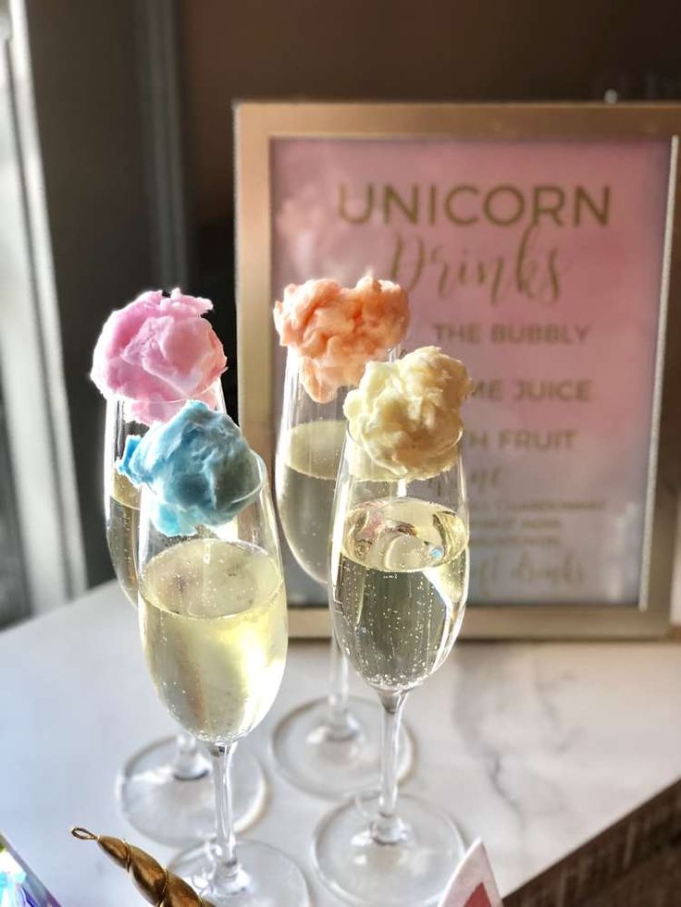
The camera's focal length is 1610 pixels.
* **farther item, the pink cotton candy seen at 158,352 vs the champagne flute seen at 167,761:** The champagne flute
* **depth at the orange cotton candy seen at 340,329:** 0.723 m
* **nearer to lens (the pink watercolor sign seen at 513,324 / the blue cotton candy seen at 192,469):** The blue cotton candy
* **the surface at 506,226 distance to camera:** 0.859 m
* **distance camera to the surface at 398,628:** 0.690 m
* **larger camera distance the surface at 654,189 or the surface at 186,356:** The surface at 654,189
